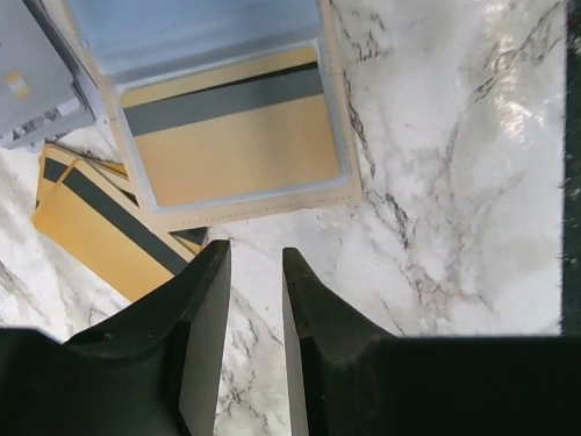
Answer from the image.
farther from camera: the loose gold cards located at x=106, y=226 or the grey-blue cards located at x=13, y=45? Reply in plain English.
Given the loose gold cards located at x=106, y=226 and the grey-blue cards located at x=13, y=45, the farther one from the lens is the loose gold cards.
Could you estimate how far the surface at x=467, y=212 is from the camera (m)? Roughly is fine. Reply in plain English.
In this image, the depth of the surface at x=467, y=212 is roughly 0.20 m.
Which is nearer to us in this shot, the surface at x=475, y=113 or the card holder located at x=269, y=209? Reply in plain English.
Of the surface at x=475, y=113 and the card holder located at x=269, y=209, the one in front from the camera's view is the surface at x=475, y=113.
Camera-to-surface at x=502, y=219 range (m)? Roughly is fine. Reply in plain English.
From the viewpoint of this photo, the surface at x=502, y=219 is 0.20 m away.
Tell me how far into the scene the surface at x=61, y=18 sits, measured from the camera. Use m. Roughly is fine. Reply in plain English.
The surface at x=61, y=18 has a depth from the camera of 0.18 m.
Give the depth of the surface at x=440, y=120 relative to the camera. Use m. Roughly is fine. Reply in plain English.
Relative to the camera, the surface at x=440, y=120 sits at a depth of 0.19 m.
